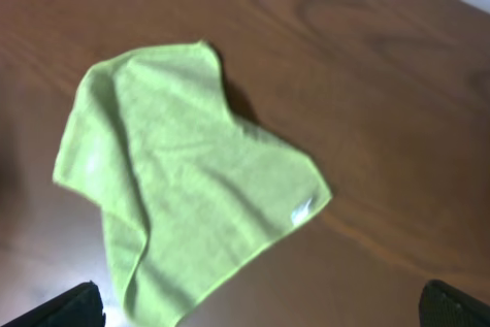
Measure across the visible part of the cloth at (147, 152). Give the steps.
Physical span ≈ 29.2 cm
Opposite edges: (84, 77), (242, 266)
Apparent span = √((242 − 84)² + (266 − 77)²) = 246 px
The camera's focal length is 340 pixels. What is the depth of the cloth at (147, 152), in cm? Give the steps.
Depth = focal length × physical span ÷ apparent span = 340 × 29.2 ÷ 246 = 40.4 cm
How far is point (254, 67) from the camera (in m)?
0.419
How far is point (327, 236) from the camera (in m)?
0.395
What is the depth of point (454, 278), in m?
0.390
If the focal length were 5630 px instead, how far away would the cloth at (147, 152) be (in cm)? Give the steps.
Depth = focal length × physical span ÷ apparent span = 5630 × 29.2 ÷ 246 = 668.3 cm
